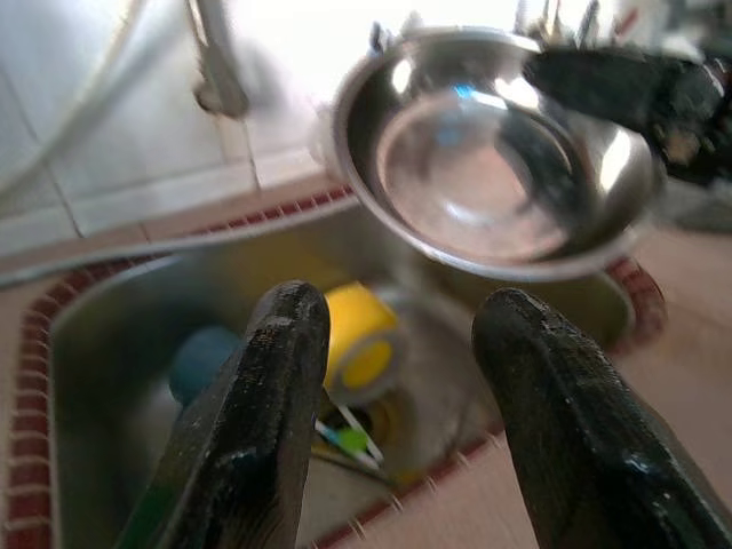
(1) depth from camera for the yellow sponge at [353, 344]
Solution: 0.424m.
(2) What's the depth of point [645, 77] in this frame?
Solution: 0.198m.
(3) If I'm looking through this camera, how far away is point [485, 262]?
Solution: 0.204m.
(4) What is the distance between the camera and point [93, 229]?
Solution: 0.461m.
